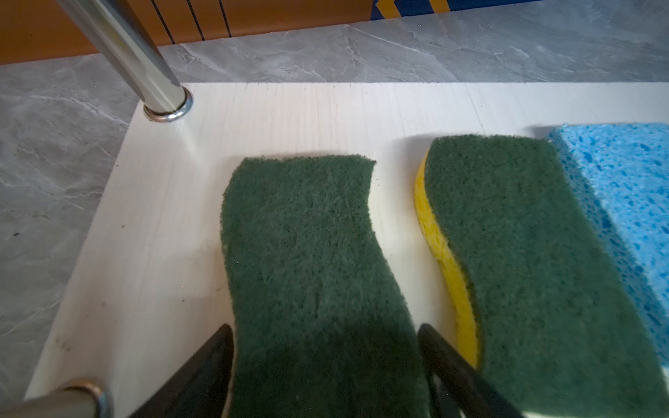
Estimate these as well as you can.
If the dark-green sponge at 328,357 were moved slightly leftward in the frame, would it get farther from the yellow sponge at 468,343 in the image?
yes

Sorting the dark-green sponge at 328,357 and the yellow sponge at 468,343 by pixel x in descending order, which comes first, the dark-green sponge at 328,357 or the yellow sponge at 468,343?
the yellow sponge

